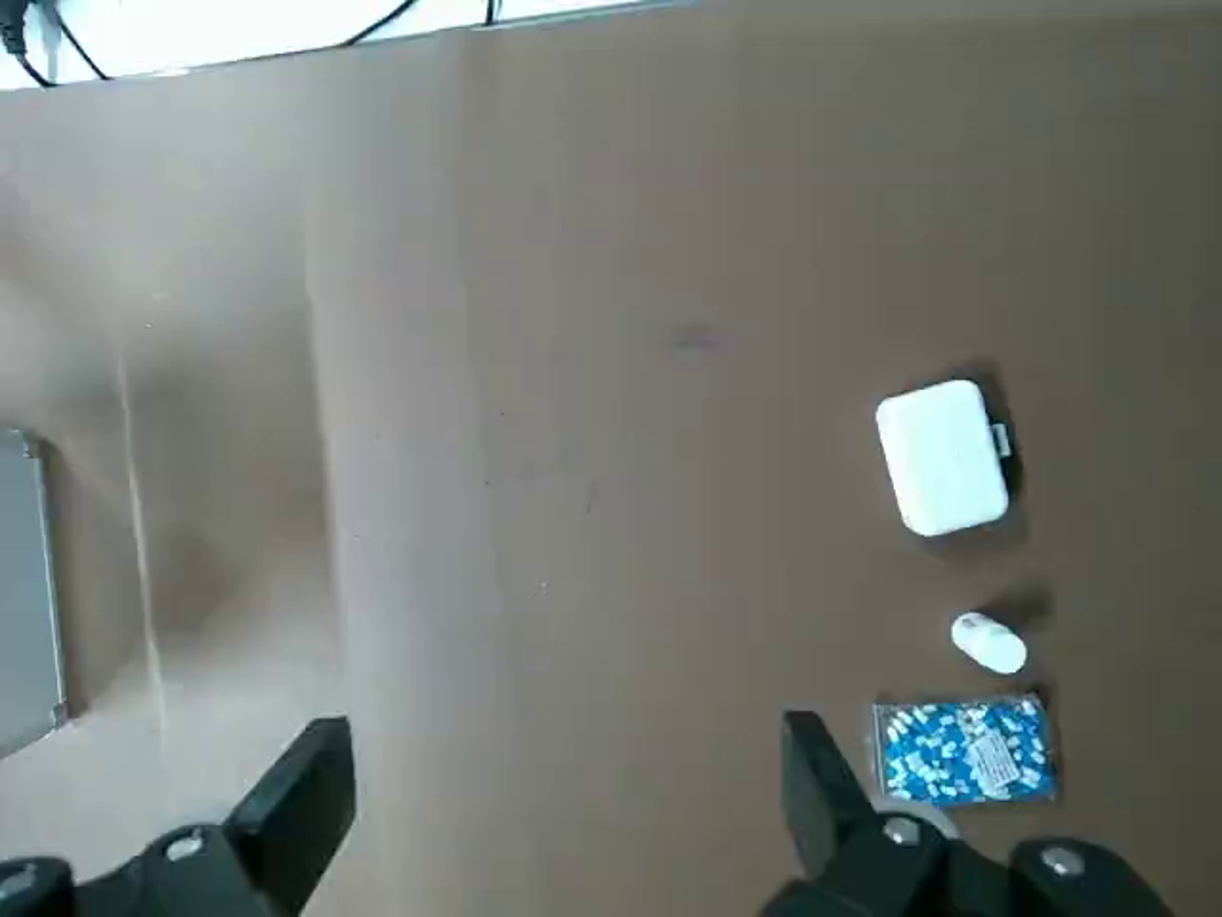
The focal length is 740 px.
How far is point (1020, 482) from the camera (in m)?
0.577
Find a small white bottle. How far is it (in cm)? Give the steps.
Pixel: (978, 635)
Opposite edges: (953, 623), (1025, 663)
Size in the image = √((1025 − 953)² + (663 − 623)²) = 82 px
Real size ≈ 6.0 cm
Depth = focal length × real size ÷ size in the image = 740 × 6.0 ÷ 82 = 54.1 cm
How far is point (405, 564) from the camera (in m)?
0.599
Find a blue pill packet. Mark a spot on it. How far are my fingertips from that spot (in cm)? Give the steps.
Where the fingertips would meet: at (573, 720), depth ≈ 15.6 cm
Blue pill packet: at (961, 753), depth ≈ 57.5 cm
Ahead = object depth − fingertip depth = 57.5 − 15.6 = 41.9 cm
Right of the fingertips ≈ 28.1 cm
Down from the fingertips ≈ 17.4 cm
Straight-line distance = √(ahead² + right² + down²) = √(41.9² + 28.1² + 17.4²) = 53.4 cm
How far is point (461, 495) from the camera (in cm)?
59.5
